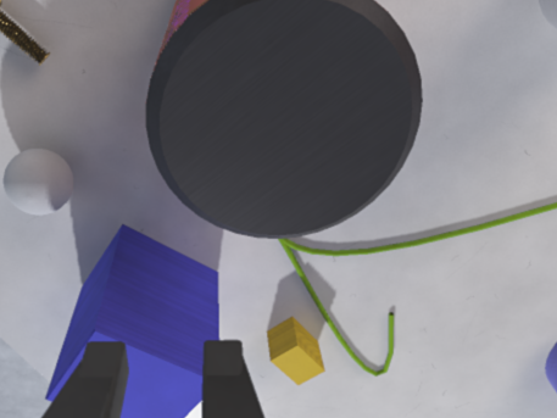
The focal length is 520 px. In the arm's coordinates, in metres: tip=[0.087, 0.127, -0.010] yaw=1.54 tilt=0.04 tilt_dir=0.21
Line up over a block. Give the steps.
Block: pixel (295, 351)
Spot straight below the gripper: (182, 190)
Offset right in the picture: about 0.055 m
Offset up in the picture: about -0.155 m
Picture right, in the arm's axes = (cos(yaw), sin(yaw)) = (cos(1.54), sin(1.54)) = (0.031, 1.000)
Picture up, in the arm's axes = (-sin(yaw), cos(yaw)) = (-1.000, 0.031)
Move = offset right * picture right + offset up * picture up = 0.055 * (0.031, 1.000) + (-0.155) * (-1.000, 0.031) = (0.157, 0.050) m
New position = tip + move = (0.087, 0.127) + (0.157, 0.050) = (0.244, 0.177) m
Distance to move = sqrt(0.157^2 + 0.050^2) = 0.165 m
Lined up before the move (within 0.02 m)? 0.165 >= 0.02, so no
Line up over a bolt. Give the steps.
Bolt: pixel (3, 23)
Spot straight below the gripper: (182, 190)
Offset right in the picture: about -0.079 m
Offset up in the picture: about 0.024 m
Picture right, in the arm's axes = (cos(yaw), sin(yaw)) = (cos(1.54), sin(1.54)) = (0.031, 1.000)
Picture up, in the arm's axes = (-sin(yaw), cos(yaw)) = (-1.000, 0.031)
Move = offset right * picture right + offset up * picture up = -0.079 * (0.031, 1.000) + 0.024 * (-1.000, 0.031) = (-0.026, -0.078) m
New position = tip + move = (0.087, 0.127) + (-0.026, -0.078) = (0.061, 0.049) m
Distance to move = sqrt((-0.026)^2 + (-0.078)^2) = 0.082 m
Lined up before the move (within 0.02 m)? 0.082 >= 0.02, so no
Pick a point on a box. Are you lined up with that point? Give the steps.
Box: pixel (152, 327)
Spot straight below the gripper: (182, 190)
Offset right in the picture: about -0.020 m
Offset up in the picture: about -0.095 m
Picture right, in the arm's axes = (cos(yaw), sin(yaw)) = (cos(1.54), sin(1.54)) = (0.031, 1.000)
Picture up, in the arm's axes = (-sin(yaw), cos(yaw)) = (-1.000, 0.031)
Move = offset right * picture right + offset up * picture up = -0.020 * (0.031, 1.000) + (-0.095) * (-1.000, 0.031) = (0.094, -0.023) m
New position = tip + move = (0.087, 0.127) + (0.094, -0.023) = (0.181, 0.104) m
Distance to move = sqrt(0.094^2 + (-0.023)^2) = 0.097 m
Lined up (within 0.02 m)? 0.097 >= 0.02, so no
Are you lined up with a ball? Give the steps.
Ball: pixel (38, 182)
Spot straight below the gripper: (182, 190)
Offset right in the picture: about -0.071 m
Offset up in the picture: about -0.040 m
Picture right, in the arm's axes = (cos(yaw), sin(yaw)) = (cos(1.54), sin(1.54)) = (0.031, 1.000)
Picture up, in the arm's axes = (-sin(yaw), cos(yaw)) = (-1.000, 0.031)
Move = offset right * picture right + offset up * picture up = -0.071 * (0.031, 1.000) + (-0.040) * (-1.000, 0.031) = (0.038, -0.072) m
New position = tip + move = (0.087, 0.127) + (0.038, -0.072) = (0.125, 0.055) m
Distance to move = sqrt(0.038^2 + (-0.072)^2) = 0.081 m
Lined up (within 0.02 m)? 0.081 >= 0.02, so no
